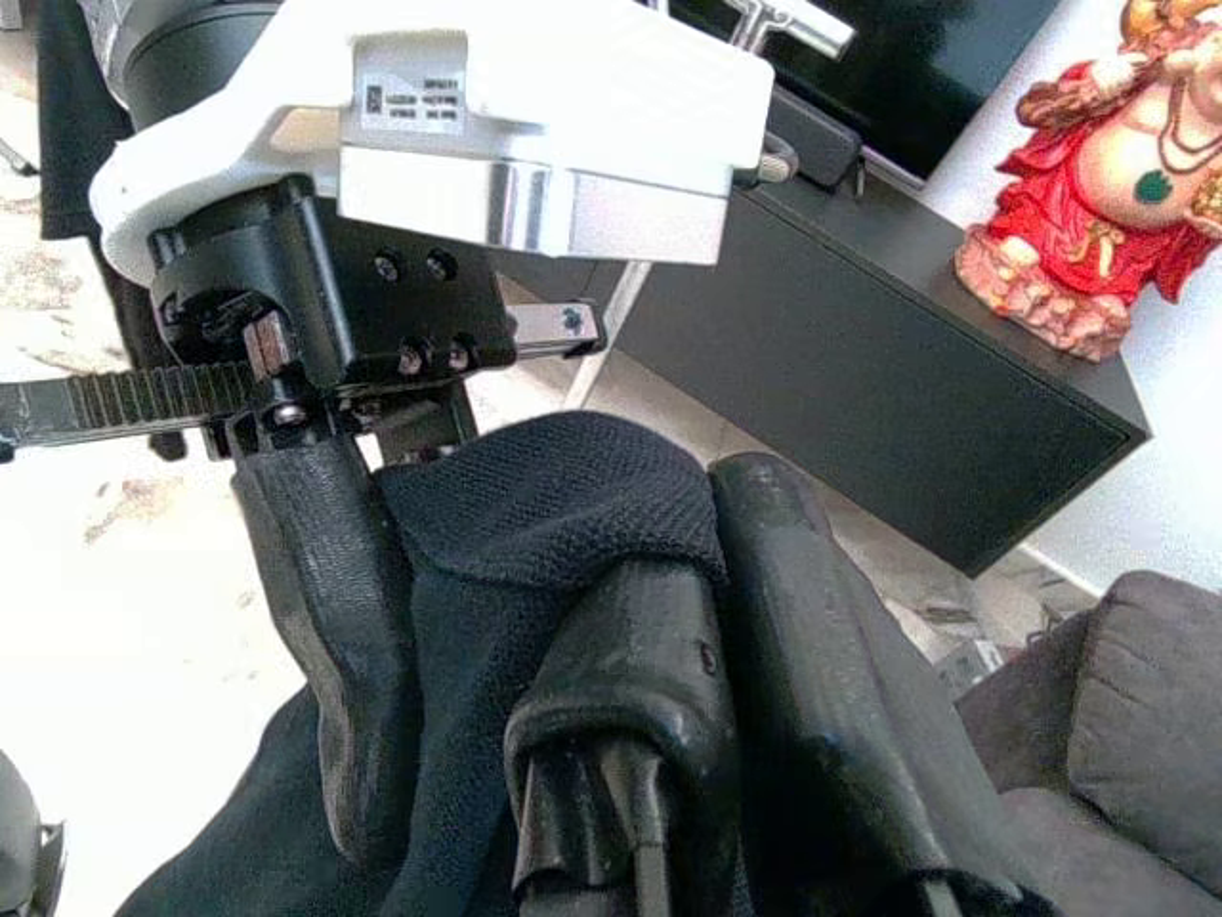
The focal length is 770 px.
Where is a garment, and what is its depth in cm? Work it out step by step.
Location: (1045, 211)
Edge pixels: (1014, 151), (1146, 281)
Apparent size = √((1146 − 1014)² + (281 − 151)²) = 185 px
True size ≈ 25.4 cm
Depth = focal length × true size ÷ apparent size = 770 × 25.4 ÷ 185 = 105.7 cm
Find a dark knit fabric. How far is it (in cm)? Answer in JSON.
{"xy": [520, 520], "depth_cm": 8.1}
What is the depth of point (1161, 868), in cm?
64.5
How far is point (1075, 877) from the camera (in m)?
0.63
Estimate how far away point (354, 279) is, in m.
0.12
